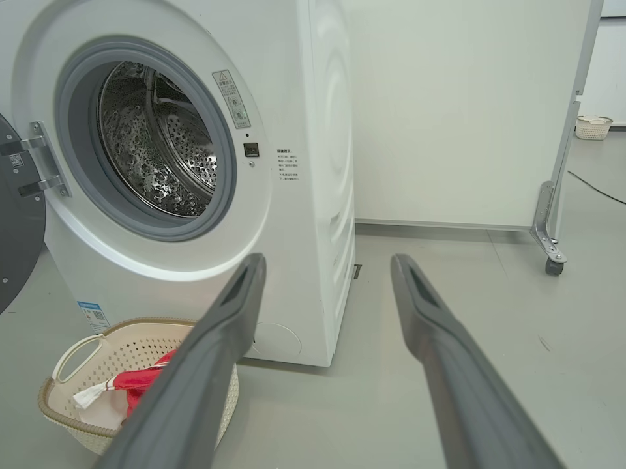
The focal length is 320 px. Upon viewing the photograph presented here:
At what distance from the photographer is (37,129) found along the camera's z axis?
1.752 ft

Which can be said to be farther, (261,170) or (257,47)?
(261,170)

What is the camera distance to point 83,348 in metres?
0.65

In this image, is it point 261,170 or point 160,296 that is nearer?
point 261,170

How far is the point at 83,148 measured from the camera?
56.0 centimetres

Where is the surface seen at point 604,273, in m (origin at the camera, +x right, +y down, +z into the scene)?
(0.810, 0.106, 0.854)

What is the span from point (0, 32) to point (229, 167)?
37.6 centimetres

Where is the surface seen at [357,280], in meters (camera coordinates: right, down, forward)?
(0.130, 0.136, 0.930)

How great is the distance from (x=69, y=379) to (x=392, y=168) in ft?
3.08

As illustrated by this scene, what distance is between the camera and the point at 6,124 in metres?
0.50

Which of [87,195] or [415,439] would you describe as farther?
[87,195]

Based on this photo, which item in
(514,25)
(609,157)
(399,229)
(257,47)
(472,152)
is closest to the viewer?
(257,47)

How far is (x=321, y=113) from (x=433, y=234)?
815mm

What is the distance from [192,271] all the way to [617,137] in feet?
10.74

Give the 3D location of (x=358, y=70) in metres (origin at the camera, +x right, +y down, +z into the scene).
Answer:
(0.128, -0.455, 0.926)

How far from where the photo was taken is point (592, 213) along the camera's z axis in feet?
3.97

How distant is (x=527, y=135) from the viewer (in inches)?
34.54

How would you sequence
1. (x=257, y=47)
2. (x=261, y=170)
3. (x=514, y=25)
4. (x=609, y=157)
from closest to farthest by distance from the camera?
1. (x=257, y=47)
2. (x=261, y=170)
3. (x=514, y=25)
4. (x=609, y=157)

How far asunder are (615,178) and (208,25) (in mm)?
2014

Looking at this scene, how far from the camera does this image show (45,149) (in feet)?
1.79

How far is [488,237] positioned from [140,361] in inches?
43.23

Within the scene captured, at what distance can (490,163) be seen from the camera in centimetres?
93.1

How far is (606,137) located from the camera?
2379 millimetres
